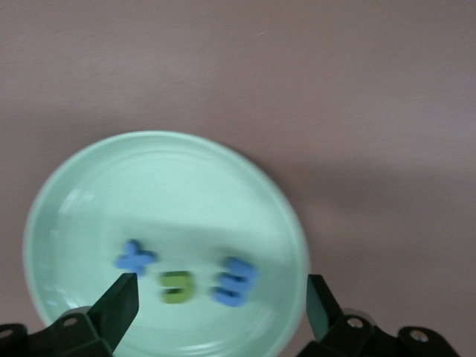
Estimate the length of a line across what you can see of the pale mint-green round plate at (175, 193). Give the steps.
Physical size ~ 19.6 cm
Opposite edges: (24, 244), (305, 244)
Size in pixels = 305 - 24 = 281 px
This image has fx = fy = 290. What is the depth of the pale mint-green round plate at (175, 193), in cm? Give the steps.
Depth = focal length * physical size / size in pixels = 290 * 19.6 / 281 = 20.2 cm
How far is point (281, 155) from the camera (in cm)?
21.1
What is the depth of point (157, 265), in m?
0.227
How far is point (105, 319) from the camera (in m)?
0.117
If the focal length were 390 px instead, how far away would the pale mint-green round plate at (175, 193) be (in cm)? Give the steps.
Depth = focal length * physical size / size in pixels = 390 * 19.6 / 281 = 27.2 cm
